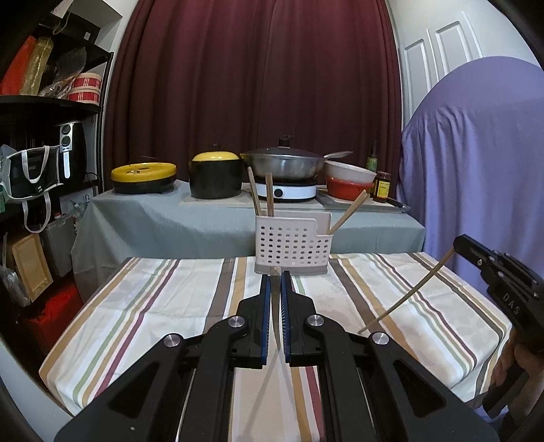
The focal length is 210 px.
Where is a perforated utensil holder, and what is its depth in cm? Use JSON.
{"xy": [293, 241], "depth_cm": 47.9}
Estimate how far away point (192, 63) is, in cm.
83.0
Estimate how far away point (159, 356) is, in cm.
5.1
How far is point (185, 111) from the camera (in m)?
0.94
